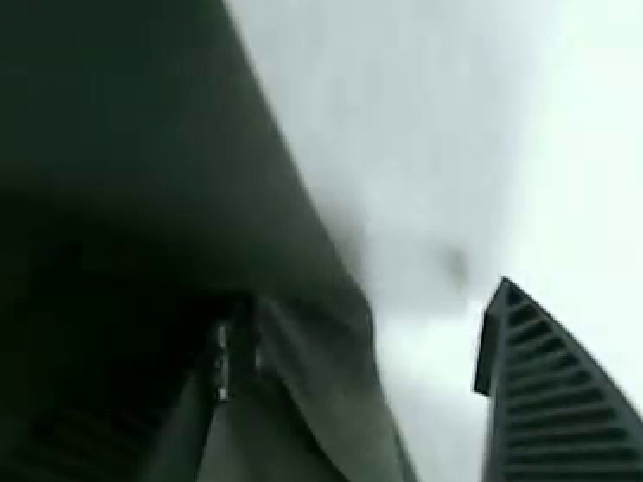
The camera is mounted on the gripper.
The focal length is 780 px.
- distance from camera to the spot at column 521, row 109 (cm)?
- 12.7 cm
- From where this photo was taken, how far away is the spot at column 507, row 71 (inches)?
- 4.9 in
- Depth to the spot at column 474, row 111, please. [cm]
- 12.6 cm
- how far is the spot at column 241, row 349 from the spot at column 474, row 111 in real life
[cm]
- 5.4 cm
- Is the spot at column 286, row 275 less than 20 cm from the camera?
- yes
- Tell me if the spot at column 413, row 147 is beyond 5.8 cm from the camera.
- yes
